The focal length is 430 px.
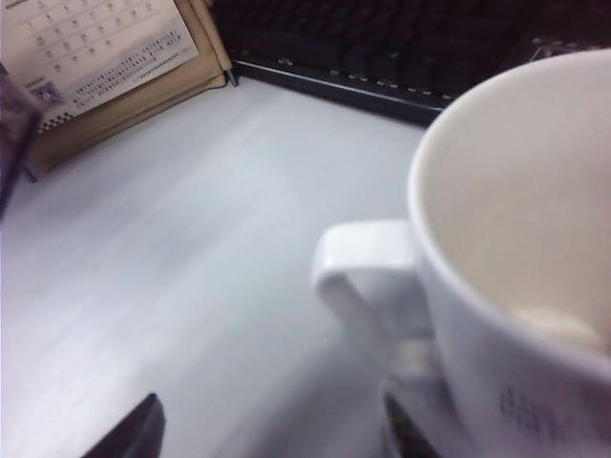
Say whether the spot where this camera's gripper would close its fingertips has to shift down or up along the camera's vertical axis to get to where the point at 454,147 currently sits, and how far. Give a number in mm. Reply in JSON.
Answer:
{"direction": "up", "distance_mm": 58}

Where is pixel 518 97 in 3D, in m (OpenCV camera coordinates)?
(0.053, -0.033, 0.111)

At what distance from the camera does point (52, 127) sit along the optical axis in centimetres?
34.7

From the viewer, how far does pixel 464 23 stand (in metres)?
0.265

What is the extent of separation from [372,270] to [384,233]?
10 millimetres

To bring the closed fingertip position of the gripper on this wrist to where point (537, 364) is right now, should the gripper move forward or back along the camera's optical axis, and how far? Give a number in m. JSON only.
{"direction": "back", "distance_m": 0.022}

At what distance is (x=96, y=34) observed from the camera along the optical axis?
1.081 feet

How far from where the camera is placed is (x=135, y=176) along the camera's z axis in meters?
0.329

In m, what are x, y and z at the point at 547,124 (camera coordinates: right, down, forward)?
(0.062, -0.027, 0.115)

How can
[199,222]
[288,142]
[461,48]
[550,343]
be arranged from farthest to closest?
[288,142]
[199,222]
[461,48]
[550,343]

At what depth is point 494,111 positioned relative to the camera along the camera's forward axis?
0.113m

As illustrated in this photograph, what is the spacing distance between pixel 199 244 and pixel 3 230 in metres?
0.175

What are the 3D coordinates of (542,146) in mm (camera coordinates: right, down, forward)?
(63, -22, 119)

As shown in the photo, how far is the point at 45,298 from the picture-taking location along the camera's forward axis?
0.274 m

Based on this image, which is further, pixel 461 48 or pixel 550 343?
pixel 461 48

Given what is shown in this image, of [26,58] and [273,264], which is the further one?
[26,58]

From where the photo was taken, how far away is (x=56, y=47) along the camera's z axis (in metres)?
0.325

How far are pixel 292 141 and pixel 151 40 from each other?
0.475 ft

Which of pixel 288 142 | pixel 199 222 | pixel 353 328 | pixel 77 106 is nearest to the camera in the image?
pixel 353 328

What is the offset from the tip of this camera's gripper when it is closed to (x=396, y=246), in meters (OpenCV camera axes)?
(0.030, -0.032, 0.013)

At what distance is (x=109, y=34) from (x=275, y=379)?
28.7 centimetres

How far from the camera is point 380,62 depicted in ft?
0.897

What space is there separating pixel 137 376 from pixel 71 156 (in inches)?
9.03

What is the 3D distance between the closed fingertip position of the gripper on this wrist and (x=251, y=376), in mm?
117

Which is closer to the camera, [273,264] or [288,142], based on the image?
[273,264]

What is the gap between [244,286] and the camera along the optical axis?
24.0 centimetres

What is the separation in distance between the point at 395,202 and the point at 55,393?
8.28 inches
